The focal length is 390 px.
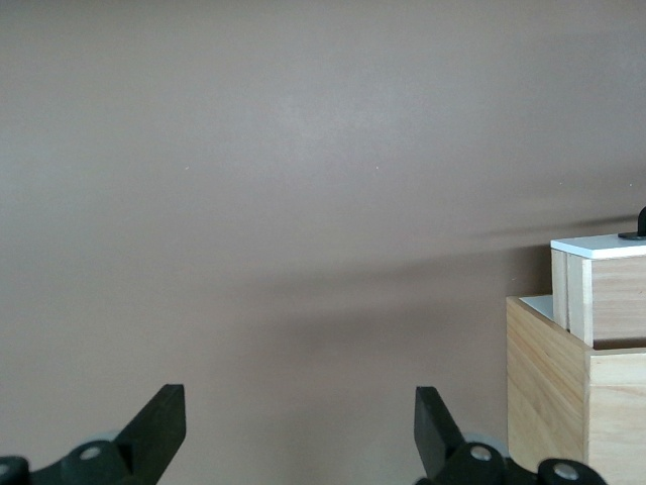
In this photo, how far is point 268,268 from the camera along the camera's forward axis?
583 millimetres

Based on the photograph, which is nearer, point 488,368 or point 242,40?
point 242,40

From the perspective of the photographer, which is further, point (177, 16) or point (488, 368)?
point (488, 368)

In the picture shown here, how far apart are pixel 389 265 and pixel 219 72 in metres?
0.362

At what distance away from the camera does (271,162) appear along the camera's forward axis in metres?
0.557

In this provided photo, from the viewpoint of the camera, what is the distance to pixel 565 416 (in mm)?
420

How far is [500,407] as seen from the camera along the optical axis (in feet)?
1.966

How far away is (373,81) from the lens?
532mm

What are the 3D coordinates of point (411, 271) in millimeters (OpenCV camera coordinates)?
(125, 36, 573)

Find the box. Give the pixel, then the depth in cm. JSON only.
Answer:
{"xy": [565, 394], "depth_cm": 41.7}

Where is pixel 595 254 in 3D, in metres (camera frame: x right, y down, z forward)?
(0.264, 0.007, 0.381)

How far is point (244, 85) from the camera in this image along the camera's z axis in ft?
1.776

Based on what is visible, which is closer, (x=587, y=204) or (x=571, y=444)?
(x=571, y=444)

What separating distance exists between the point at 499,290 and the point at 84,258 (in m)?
0.626

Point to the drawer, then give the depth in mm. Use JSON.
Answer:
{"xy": [607, 288], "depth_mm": 387}

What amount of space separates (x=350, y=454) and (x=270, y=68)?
597 millimetres

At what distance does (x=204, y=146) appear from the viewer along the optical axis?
21.96 inches

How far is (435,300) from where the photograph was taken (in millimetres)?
579

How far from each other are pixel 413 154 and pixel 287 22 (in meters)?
0.247
